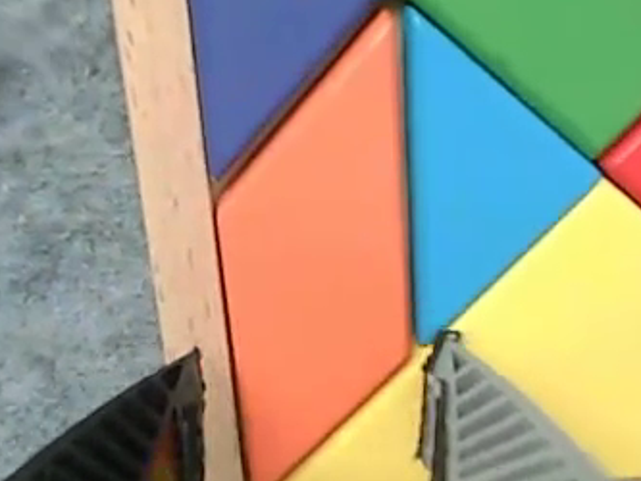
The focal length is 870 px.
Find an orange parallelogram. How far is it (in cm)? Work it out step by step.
Location: (308, 254)
Endpoints: (219, 257), (406, 247)
Size in pixels = sqrt((406 - 219)**2 + (257 - 247)**2) = 187 px
True size ~ 2.6 cm
Depth = focal length * true size / size in pixels = 870 * 2.6 / 187 = 12.1 cm
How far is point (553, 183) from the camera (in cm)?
11.4
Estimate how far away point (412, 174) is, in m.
0.114
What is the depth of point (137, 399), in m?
0.115
